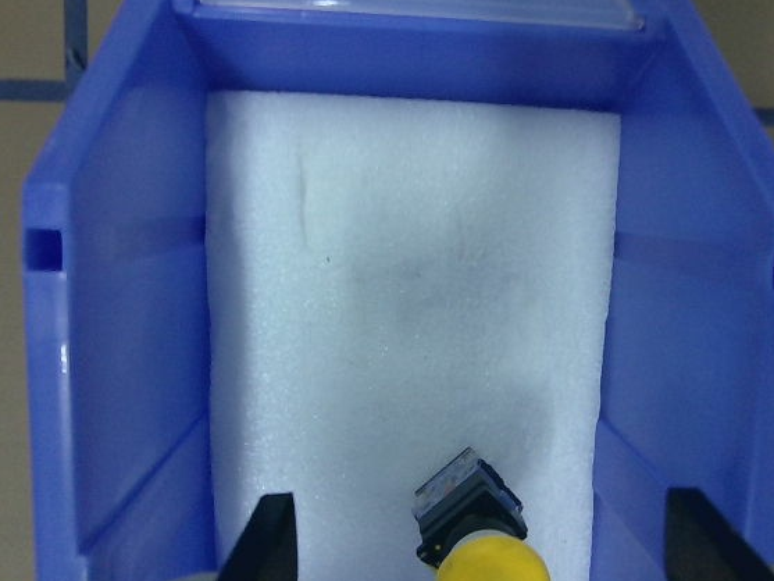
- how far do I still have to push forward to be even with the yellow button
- approx. 2.6 cm
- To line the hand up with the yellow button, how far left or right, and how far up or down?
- right 0.7 cm, down 3.2 cm
